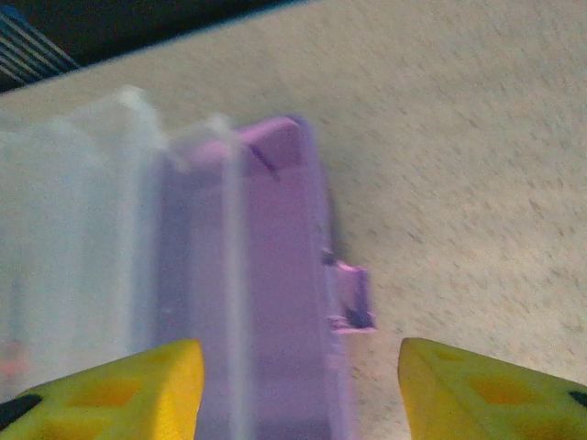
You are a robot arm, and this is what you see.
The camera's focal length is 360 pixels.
1. What's farther from the viewpoint: the spot at pixel (559, 220) or the spot at pixel (153, 18)?
The spot at pixel (153, 18) is the more distant one.
2. What's farther from the viewpoint: the spot at pixel (446, 98) or the spot at pixel (330, 29)?
The spot at pixel (330, 29) is the more distant one.
3. What's farther from the viewpoint: the spot at pixel (100, 121) or the spot at pixel (548, 57)?
The spot at pixel (100, 121) is the more distant one.
4. i need the depth for the spot at pixel (487, 138)
Estimated at 28.2 cm.
5. Please compute the straight-line distance between the spot at pixel (548, 57) and the spot at pixel (330, 29).
approx 19.7 cm
